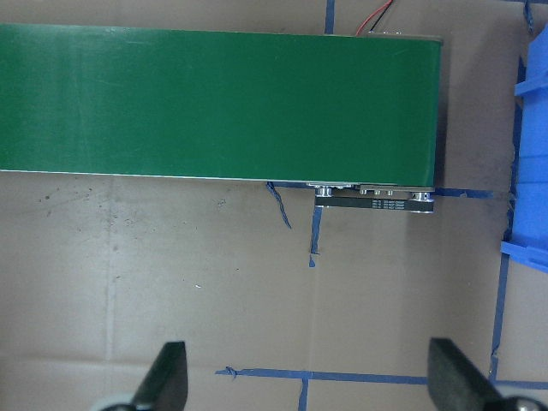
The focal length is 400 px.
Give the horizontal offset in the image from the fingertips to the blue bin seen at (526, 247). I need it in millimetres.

266 mm to the right, approximately.

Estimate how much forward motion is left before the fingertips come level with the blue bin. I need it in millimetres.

282 mm.

